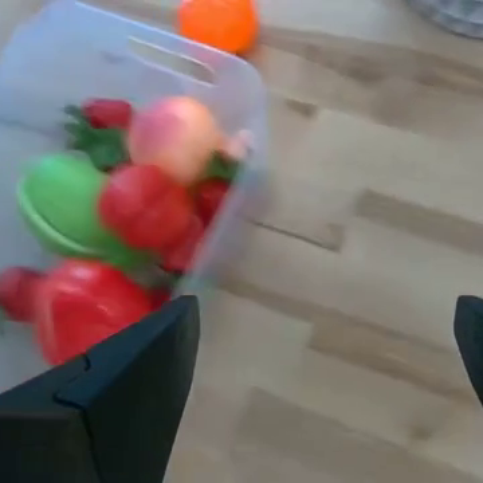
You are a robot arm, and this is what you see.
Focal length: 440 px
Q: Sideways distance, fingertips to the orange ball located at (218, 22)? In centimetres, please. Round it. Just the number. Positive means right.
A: -6
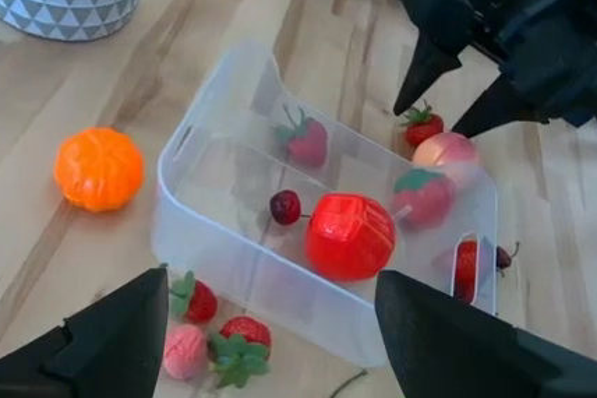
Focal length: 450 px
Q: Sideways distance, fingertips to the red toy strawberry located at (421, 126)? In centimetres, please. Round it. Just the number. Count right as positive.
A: 16
